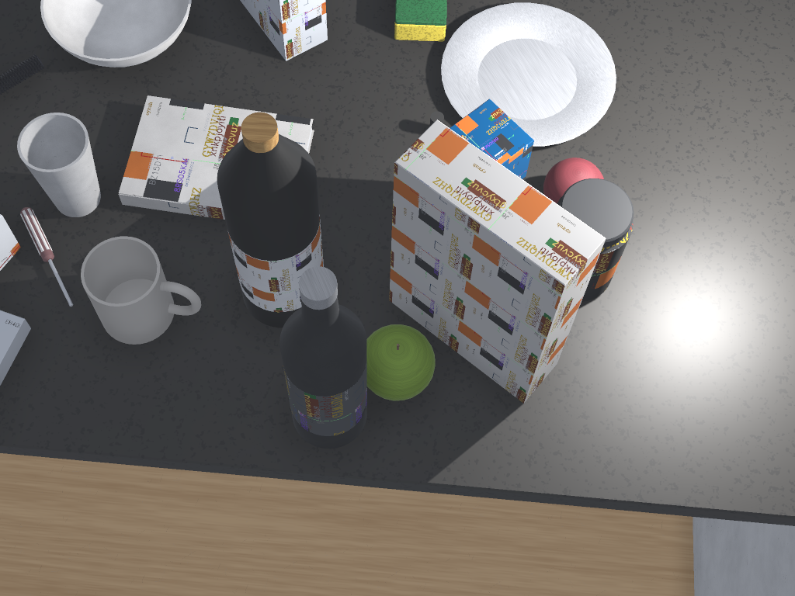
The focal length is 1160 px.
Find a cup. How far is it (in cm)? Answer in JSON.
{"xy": [57, 150], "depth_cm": 124.3}
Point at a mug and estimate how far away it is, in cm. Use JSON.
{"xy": [126, 282], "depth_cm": 123.7}
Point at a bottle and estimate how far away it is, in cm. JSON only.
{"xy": [270, 217], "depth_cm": 101.1}
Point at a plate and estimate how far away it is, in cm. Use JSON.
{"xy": [531, 70], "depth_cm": 136.6}
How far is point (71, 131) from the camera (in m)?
1.22
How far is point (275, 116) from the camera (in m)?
1.31
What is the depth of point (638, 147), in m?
1.33
